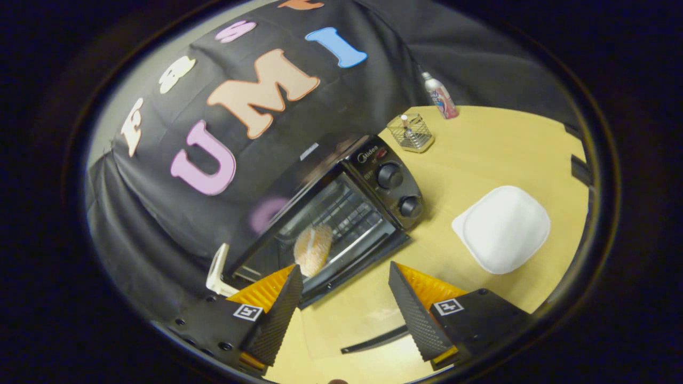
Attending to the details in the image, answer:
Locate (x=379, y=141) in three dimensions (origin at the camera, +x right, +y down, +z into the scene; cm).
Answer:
(4.0, -7.8, 19.2)

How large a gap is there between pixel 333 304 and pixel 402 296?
23.2 centimetres

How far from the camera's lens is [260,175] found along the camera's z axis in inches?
25.42

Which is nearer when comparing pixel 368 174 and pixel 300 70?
pixel 368 174

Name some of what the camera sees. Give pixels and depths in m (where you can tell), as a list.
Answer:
- spray can (440, 96): 0.398 m
- black toaster oven (389, 176): 0.198 m
- table (507, 149)
- small wire basket (411, 133)
- dark handle (373, 338)
- white empty plate (501, 229)

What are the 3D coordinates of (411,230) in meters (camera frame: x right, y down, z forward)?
(0.120, 0.066, 0.296)

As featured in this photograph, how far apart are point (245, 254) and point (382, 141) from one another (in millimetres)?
245

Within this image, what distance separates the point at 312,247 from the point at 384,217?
0.383 ft

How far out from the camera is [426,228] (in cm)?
28.1

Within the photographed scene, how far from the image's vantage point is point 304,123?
607 millimetres

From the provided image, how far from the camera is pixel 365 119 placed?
672 millimetres

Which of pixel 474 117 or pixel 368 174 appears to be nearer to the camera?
pixel 368 174

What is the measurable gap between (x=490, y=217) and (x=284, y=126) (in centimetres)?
69.6

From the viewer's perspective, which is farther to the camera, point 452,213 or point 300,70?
point 300,70

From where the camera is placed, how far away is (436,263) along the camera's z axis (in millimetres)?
222

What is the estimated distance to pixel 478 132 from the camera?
13.36 inches

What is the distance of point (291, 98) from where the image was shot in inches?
21.18

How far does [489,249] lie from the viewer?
17.6 centimetres
